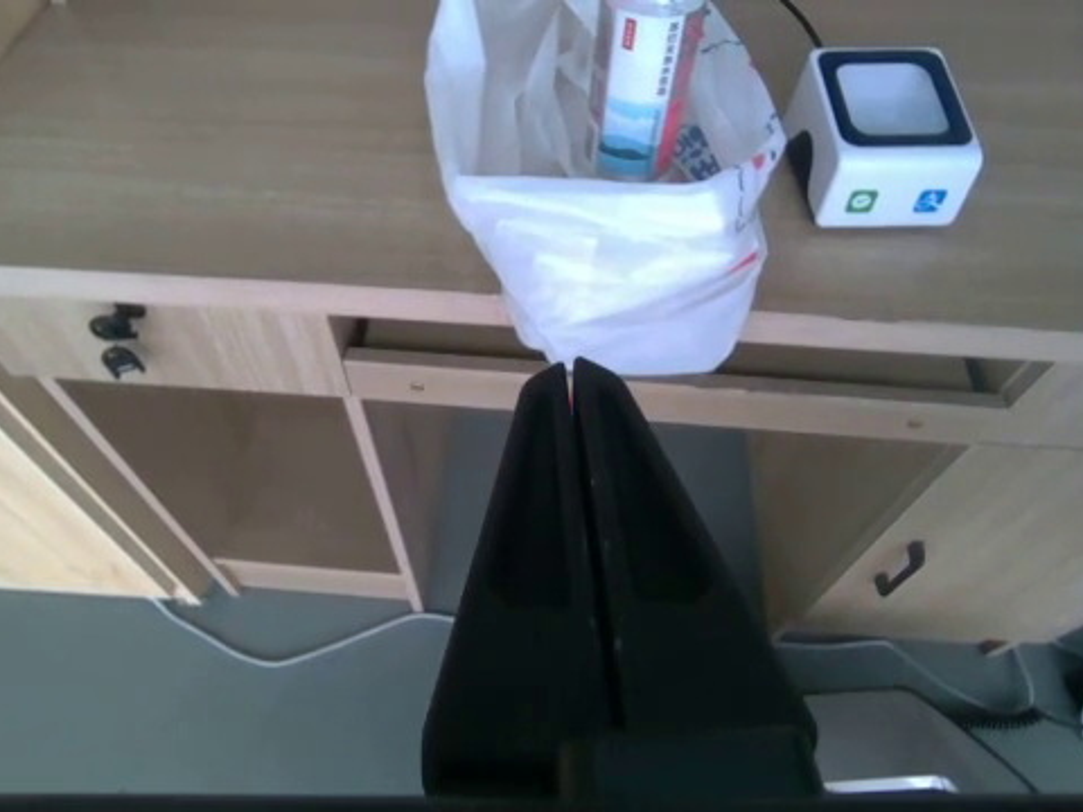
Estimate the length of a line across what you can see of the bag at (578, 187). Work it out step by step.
Physical size ≈ 16.1 cm
Edges: (445, 187), (761, 187)
Size in pixels = 761 − 445 = 316 px
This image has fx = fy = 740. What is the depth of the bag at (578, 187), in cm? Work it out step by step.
Depth = focal length × physical size ÷ size in pixels = 740 × 16.1 ÷ 316 = 37.7 cm
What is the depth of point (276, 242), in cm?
46.6
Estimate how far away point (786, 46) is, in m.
0.589
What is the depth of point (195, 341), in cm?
51.8
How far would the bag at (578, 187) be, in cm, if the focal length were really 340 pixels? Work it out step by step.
Depth = focal length × physical size ÷ size in pixels = 340 × 16.1 ÷ 316 = 17.3 cm
